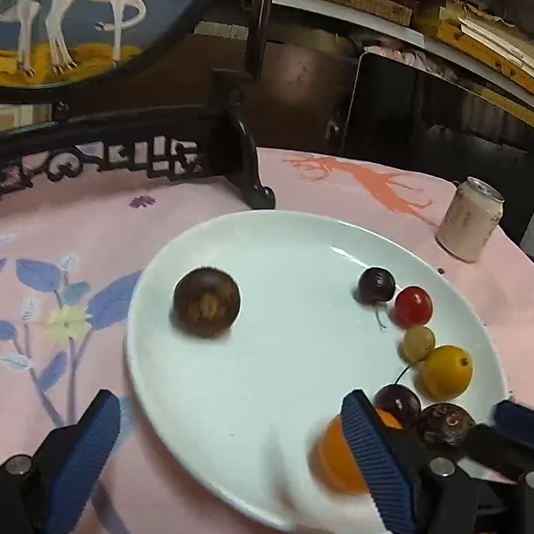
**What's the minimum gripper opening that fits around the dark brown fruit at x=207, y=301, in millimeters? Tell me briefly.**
Best guess: 41 mm.

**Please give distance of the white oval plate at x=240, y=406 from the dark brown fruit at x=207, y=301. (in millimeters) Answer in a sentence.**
That's roughly 63 mm.

